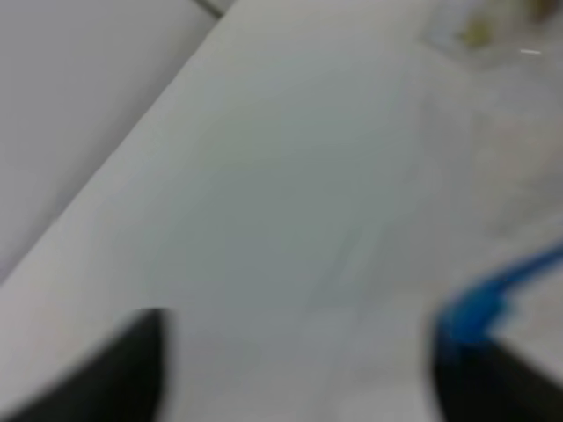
How far away from the viewer does the point at (512, 168) sit? Round it. Answer in a sentence.
The point at (512, 168) sits about 22 centimeters away.
How much distance lies between the point at (339, 137) and the point at (344, 307), point to point? Round it. Tell me briefly.
Straight line: 8 centimeters.
Need depth of the point at (361, 62) from the camera. Round it. Tell me briefly.
27 centimeters from the camera.
